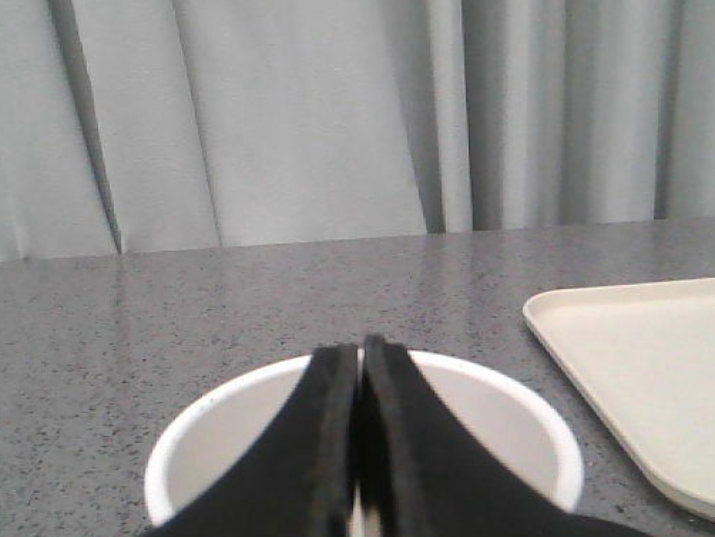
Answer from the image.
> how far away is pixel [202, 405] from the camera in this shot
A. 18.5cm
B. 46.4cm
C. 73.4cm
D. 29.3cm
A
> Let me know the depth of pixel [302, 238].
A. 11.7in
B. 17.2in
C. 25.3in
C
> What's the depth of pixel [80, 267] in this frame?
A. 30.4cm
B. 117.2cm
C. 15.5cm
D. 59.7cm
D
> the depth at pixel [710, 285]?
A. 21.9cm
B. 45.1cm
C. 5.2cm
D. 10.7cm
B
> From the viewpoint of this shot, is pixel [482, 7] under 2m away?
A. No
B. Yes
B
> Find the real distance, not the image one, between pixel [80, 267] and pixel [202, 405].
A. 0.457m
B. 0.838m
A
